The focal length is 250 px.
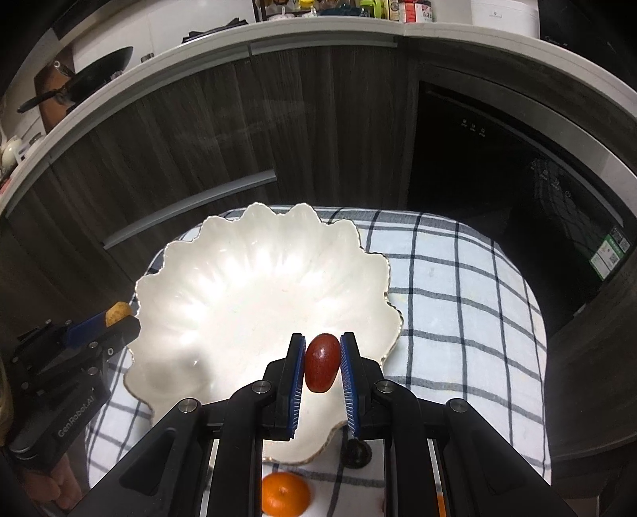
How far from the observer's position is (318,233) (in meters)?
0.281

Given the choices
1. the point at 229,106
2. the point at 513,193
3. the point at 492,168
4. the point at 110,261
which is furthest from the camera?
the point at 110,261

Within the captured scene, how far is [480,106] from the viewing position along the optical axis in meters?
0.322

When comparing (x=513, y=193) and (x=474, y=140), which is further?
(x=474, y=140)

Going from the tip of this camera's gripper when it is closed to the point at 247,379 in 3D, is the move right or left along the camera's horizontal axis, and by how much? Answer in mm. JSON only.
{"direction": "left", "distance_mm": 77}

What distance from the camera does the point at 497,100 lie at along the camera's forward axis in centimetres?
27.3

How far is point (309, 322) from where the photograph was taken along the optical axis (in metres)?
0.261

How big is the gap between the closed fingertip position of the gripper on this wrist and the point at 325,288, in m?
0.150

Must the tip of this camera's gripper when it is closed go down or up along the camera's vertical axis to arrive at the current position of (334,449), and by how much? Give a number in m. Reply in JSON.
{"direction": "down", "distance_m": 0.123}

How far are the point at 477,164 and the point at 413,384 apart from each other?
46.9 centimetres

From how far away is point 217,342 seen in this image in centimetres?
25.4

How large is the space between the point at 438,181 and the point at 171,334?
2.203 ft

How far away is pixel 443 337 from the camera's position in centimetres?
23.5

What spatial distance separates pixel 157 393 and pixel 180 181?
0.528 m

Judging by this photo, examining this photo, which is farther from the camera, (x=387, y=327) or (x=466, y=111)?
(x=466, y=111)

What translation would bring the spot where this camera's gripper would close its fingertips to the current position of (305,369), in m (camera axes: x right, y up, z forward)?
(-0.009, -0.008, -0.020)

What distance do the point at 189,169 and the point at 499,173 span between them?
0.698 m

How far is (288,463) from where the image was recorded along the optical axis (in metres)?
0.128

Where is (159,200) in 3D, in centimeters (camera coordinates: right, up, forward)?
(-43.2, 19.8, 52.9)

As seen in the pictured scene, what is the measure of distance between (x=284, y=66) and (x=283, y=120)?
5.50 inches

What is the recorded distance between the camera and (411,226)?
0.337 metres

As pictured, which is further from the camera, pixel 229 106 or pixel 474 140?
pixel 229 106

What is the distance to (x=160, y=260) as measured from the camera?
1.128ft

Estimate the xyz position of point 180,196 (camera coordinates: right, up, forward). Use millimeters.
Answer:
(-371, 205, 548)

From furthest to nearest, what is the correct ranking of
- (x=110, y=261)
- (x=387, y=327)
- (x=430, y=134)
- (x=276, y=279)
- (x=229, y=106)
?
1. (x=110, y=261)
2. (x=430, y=134)
3. (x=229, y=106)
4. (x=276, y=279)
5. (x=387, y=327)

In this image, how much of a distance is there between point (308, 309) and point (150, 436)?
230mm

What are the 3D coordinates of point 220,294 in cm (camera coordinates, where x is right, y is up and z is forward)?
(-12.8, -2.6, 29.2)
